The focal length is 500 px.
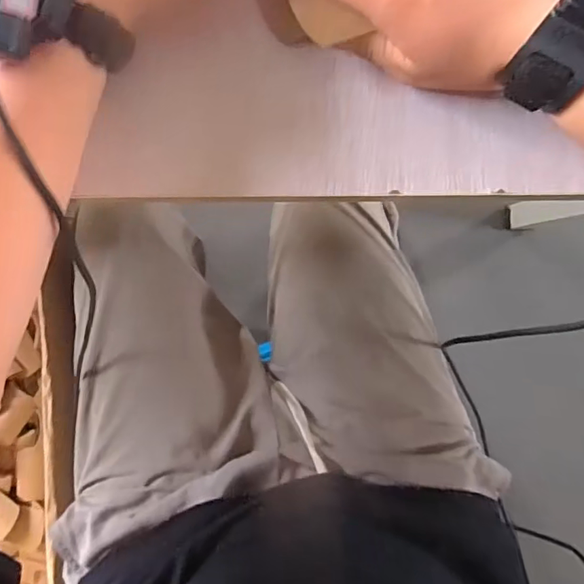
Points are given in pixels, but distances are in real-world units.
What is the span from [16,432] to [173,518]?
397 millimetres

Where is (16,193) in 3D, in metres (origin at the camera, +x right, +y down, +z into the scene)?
(-0.133, -0.047, 0.219)

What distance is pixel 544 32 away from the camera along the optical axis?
258 millimetres

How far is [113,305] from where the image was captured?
485 millimetres

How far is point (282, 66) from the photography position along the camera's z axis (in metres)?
0.302

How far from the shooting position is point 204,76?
29.4 centimetres

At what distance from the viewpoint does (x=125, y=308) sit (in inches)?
19.09

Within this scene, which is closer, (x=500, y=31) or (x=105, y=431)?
(x=500, y=31)

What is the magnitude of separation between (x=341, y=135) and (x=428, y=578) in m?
0.343

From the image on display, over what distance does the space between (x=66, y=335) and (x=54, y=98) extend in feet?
1.191

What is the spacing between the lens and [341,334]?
52.2 centimetres

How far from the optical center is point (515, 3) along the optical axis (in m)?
0.258

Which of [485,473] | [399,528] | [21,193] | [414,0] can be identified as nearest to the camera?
[21,193]

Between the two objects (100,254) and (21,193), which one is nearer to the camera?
(21,193)

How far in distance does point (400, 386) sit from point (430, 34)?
327mm

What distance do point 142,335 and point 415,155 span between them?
309 millimetres

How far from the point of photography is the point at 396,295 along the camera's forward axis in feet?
1.783

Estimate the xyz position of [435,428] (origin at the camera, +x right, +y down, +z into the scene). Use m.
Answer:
(0.124, 0.120, 0.499)

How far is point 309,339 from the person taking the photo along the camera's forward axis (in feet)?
1.755

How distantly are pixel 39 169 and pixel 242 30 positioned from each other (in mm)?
157

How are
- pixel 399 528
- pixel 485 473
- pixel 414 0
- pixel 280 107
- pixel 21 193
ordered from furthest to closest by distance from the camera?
pixel 485 473 → pixel 399 528 → pixel 280 107 → pixel 414 0 → pixel 21 193

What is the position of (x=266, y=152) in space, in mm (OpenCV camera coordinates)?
(-17, -88, 303)

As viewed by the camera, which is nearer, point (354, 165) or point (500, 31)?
point (500, 31)
